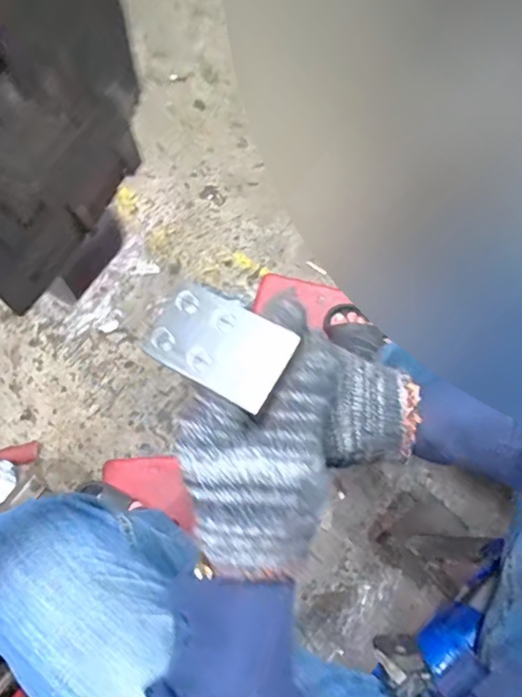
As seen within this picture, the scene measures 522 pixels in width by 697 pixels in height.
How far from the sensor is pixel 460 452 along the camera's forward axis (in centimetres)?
39.7

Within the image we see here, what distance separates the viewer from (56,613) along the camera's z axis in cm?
36.0

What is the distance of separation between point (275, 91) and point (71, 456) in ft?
3.259

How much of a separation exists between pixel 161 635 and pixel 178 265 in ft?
3.308

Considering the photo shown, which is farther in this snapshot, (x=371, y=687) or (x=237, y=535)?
(x=371, y=687)

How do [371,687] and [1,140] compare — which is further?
[371,687]

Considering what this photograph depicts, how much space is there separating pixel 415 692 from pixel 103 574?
0.797 ft

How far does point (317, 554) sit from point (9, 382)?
766 millimetres

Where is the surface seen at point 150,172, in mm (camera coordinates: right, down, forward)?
(-277, -434, 1374)

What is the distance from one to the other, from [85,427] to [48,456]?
9.6 cm

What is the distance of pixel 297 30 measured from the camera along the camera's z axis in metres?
1.374

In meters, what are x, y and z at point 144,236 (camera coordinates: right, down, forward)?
(-0.280, -0.263, 1.305)

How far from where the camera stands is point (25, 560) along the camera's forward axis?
0.370 m

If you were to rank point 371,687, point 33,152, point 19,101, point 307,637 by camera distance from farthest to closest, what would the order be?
1. point 307,637
2. point 371,687
3. point 33,152
4. point 19,101

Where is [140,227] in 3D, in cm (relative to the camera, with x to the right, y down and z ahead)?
(-29.0, -28.8, 131.4)

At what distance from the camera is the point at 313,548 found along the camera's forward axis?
1.108 metres

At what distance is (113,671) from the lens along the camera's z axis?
1.162ft

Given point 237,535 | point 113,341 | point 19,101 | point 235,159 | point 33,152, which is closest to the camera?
point 19,101

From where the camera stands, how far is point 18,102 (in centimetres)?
20.9

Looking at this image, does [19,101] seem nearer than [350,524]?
Yes

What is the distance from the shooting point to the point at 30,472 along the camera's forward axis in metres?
1.128

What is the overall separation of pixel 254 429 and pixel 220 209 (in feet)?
3.622

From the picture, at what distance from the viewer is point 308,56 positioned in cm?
131.7
